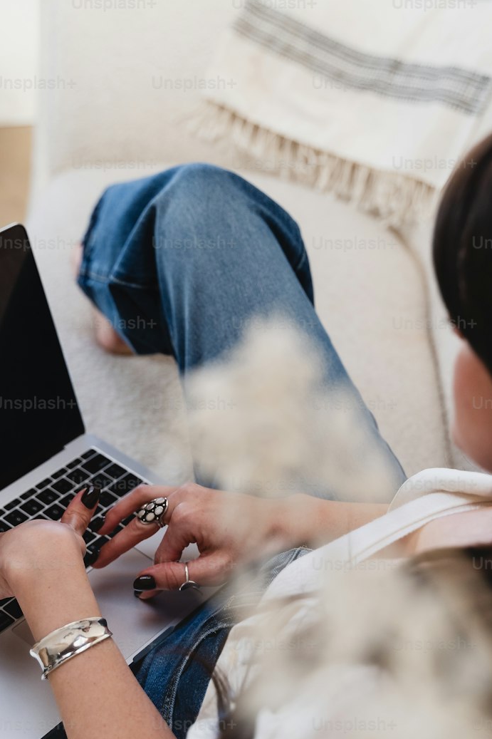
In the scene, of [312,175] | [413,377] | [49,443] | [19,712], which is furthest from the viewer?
[312,175]

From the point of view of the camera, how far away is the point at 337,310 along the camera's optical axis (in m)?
1.11

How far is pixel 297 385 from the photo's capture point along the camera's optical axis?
2.90 feet

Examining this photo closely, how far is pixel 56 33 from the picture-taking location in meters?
1.30

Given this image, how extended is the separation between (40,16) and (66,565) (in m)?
1.03

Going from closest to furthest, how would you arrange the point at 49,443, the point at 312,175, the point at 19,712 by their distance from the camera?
the point at 19,712 → the point at 49,443 → the point at 312,175

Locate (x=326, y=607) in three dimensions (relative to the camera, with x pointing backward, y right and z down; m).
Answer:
(-0.59, 0.06, 0.17)

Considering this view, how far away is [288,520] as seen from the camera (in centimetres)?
76

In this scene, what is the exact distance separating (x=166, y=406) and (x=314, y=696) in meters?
0.55

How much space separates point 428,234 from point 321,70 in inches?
12.1

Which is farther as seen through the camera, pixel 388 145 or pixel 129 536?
pixel 388 145

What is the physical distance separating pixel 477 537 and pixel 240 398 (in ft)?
1.21

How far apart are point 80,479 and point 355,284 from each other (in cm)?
49

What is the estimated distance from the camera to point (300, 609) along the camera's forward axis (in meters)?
0.60

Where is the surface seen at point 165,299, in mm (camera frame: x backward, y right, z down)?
(-919, -89, -77)

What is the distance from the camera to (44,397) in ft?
2.82

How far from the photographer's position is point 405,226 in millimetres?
1248

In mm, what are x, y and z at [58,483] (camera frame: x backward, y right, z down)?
(-855, -192, 116)

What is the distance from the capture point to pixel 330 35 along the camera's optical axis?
1.26 meters

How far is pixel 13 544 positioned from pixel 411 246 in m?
0.79

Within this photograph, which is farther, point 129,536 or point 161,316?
point 161,316

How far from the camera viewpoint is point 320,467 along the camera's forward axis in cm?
84

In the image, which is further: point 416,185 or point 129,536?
point 416,185
